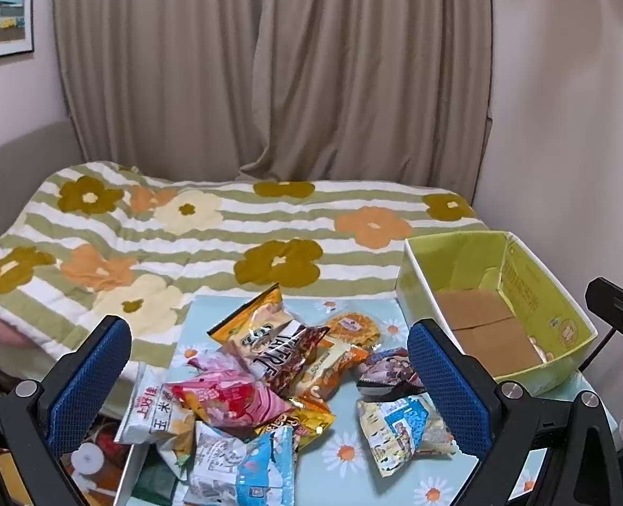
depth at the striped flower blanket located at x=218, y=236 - 113.8 cm
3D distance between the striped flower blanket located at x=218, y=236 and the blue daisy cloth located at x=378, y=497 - 99.2 cm
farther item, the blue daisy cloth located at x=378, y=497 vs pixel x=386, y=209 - pixel x=386, y=209
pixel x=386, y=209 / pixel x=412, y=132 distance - 46.6 cm
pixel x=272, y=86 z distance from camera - 125.1 cm
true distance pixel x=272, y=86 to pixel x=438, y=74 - 78.4 cm
